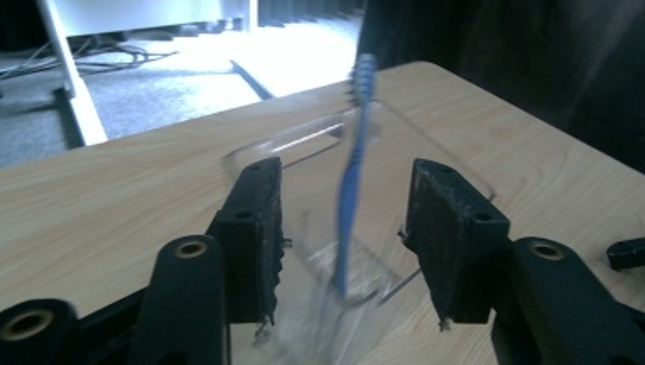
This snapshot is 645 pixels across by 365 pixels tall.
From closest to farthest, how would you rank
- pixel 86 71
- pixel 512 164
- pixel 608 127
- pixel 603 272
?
1. pixel 603 272
2. pixel 512 164
3. pixel 608 127
4. pixel 86 71

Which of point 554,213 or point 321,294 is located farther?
point 554,213

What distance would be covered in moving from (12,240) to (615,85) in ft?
4.544

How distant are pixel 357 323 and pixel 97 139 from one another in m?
1.317

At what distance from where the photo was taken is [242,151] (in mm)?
173

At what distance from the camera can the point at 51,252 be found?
24.7 cm

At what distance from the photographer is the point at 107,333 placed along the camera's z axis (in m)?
0.061

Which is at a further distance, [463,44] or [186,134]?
[463,44]

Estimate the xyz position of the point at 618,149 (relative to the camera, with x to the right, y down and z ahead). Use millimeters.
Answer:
(891, -99, 1118)

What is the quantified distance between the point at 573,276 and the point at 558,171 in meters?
0.398

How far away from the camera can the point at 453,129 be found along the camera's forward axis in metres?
0.436

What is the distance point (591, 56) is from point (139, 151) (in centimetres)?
127.4

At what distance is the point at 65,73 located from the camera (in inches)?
51.08

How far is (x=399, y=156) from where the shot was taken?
23.3 centimetres

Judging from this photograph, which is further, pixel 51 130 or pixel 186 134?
pixel 51 130

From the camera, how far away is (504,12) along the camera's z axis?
1.235m

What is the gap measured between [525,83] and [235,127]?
1210 millimetres

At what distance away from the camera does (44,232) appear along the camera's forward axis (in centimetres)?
25.8

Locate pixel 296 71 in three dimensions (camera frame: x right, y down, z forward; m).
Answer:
(-0.130, -0.546, 1.800)

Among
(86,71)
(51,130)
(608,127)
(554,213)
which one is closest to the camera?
(554,213)

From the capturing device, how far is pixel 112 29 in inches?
52.44

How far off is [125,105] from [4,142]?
40.6cm

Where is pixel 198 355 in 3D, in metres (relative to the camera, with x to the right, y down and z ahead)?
(-0.016, 0.023, 0.048)
